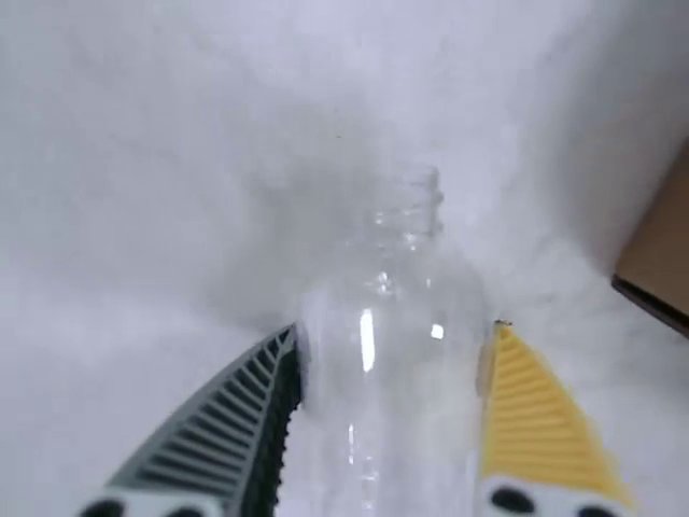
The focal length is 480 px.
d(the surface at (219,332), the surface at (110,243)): 3.5 cm
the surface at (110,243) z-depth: 11.9 cm
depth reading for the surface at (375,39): 11.2 cm
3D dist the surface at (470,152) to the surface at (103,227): 9.2 cm
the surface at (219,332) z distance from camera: 12.8 cm
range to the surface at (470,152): 12.1 cm
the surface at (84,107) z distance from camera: 11.0 cm
